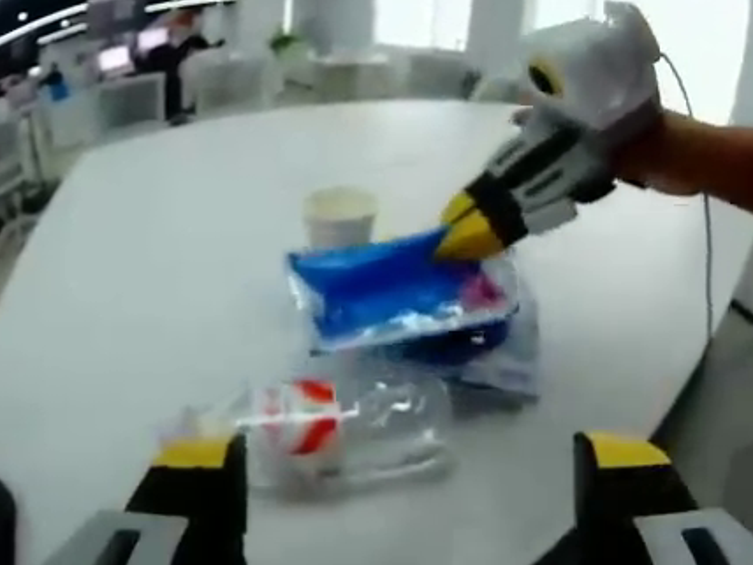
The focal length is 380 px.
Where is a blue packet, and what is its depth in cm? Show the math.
Pixel: (382, 293)
Edge pixels: (300, 305), (512, 269)
Span in the image = √((512 − 300)² + (305 − 269)²) = 215 px
Real span ≈ 14.0 cm
Depth = focal length × real span ÷ span in the image = 380 × 14.0 ÷ 215 = 24.7 cm
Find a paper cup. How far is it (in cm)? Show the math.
Pixel: (340, 213)
Edge pixels: (305, 218), (373, 218)
Span in the image = 373 − 305 = 68 px
Real span ≈ 5.9 cm
Depth = focal length × real span ÷ span in the image = 380 × 5.9 ÷ 68 = 33.0 cm
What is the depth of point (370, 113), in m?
1.031
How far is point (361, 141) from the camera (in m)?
0.764
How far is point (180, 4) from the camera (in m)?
3.848
